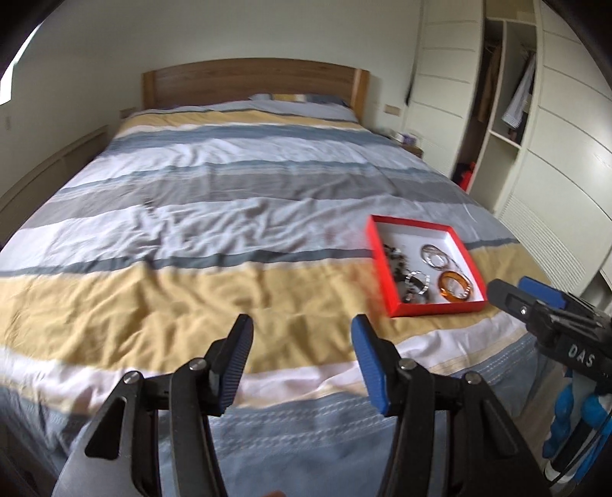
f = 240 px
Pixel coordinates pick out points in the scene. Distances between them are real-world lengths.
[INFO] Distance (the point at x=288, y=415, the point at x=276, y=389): 0.041 meters
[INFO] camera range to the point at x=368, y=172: 0.698 meters
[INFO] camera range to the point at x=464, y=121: 1.179 meters
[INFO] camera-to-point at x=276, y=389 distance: 0.209 meters
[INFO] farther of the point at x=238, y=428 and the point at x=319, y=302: the point at x=319, y=302
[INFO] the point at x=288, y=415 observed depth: 0.171 meters
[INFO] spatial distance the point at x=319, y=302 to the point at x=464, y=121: 1.766 meters
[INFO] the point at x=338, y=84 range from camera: 1.532 meters
